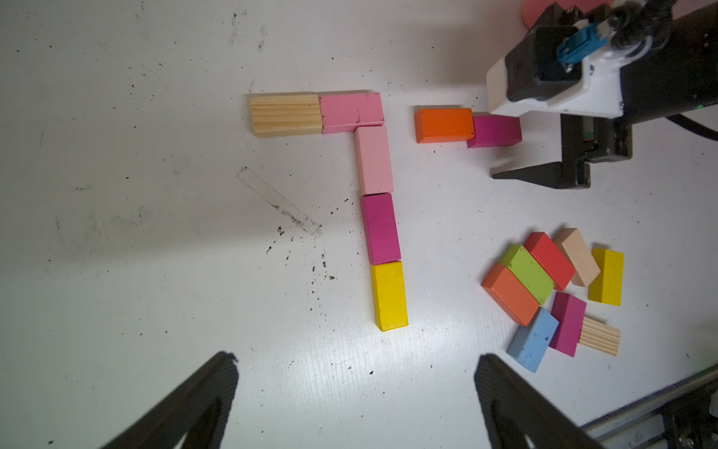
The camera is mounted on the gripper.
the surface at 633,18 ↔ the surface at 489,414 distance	8.2in
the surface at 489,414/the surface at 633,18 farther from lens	the surface at 633,18
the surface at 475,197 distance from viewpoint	10.9in
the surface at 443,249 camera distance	10.4in
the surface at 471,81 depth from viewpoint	11.2in
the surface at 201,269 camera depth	8.4in
